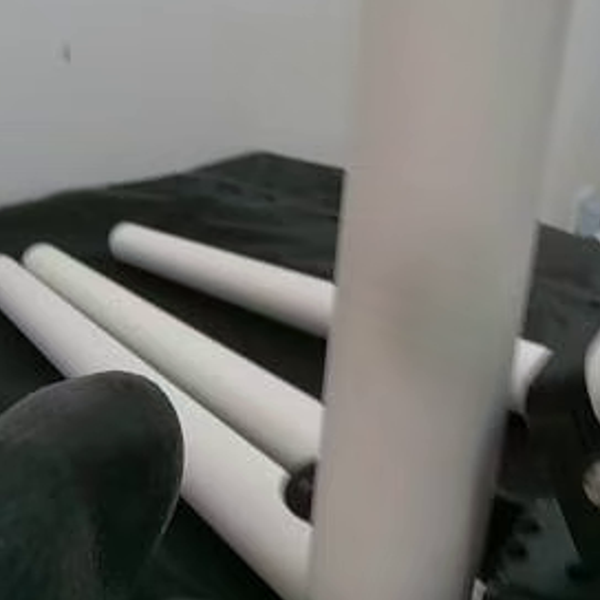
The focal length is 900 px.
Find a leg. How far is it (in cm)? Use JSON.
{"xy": [451, 159], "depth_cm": 14.1}
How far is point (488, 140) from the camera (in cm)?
13.9
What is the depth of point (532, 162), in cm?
14.9
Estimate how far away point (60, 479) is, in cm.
7.3
